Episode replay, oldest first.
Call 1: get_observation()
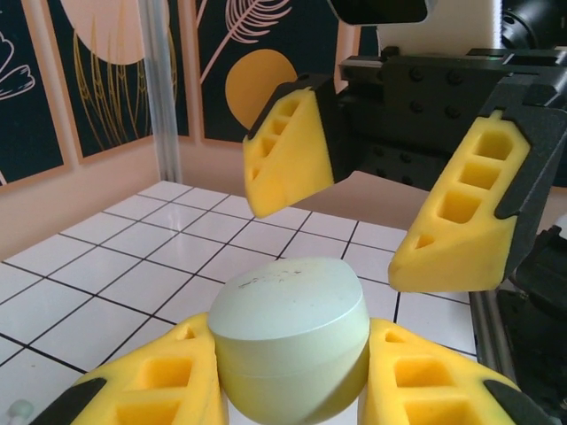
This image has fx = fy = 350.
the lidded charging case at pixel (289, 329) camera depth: 0.070 m
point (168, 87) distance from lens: 0.817 m
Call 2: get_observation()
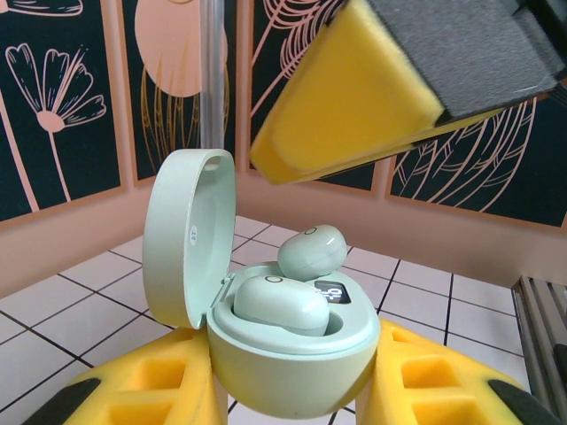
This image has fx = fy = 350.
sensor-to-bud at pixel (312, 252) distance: 0.106 m
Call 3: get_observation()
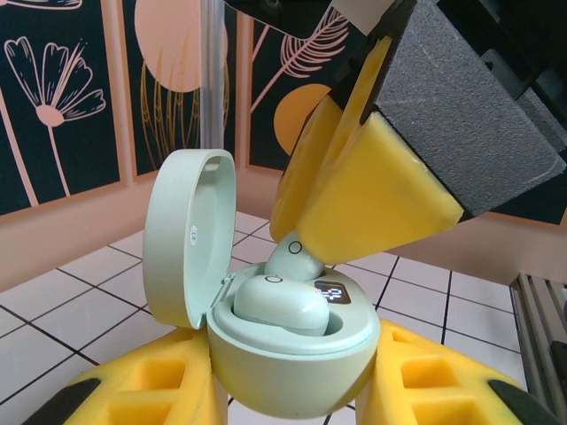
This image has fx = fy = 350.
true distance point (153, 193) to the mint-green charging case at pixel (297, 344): 0.038 m
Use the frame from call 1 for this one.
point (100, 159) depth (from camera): 0.721 m
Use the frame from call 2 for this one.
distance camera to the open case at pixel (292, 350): 0.071 m
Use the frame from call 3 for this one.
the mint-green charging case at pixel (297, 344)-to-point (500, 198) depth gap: 0.021 m
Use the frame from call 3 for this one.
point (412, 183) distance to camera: 0.081 m
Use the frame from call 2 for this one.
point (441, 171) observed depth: 0.693 m
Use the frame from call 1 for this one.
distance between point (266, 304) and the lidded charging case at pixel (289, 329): 0.011 m
